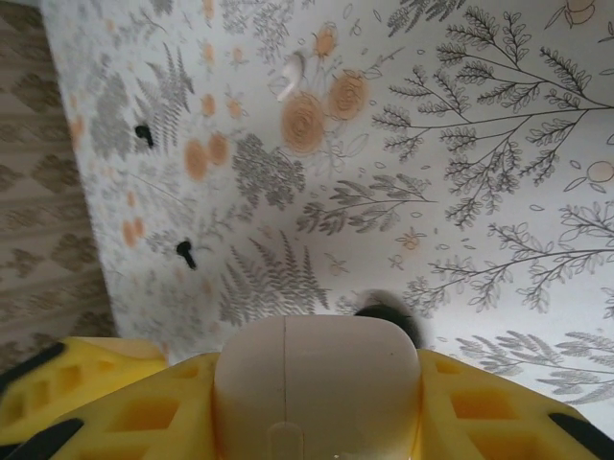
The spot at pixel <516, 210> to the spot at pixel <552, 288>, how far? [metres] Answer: 0.040
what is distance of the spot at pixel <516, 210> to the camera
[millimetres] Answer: 178
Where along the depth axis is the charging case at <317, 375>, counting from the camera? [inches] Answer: 2.8
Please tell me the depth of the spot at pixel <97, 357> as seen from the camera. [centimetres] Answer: 13.2
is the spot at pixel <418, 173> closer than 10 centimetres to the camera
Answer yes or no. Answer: No.
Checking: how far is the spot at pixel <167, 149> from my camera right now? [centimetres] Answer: 39.8
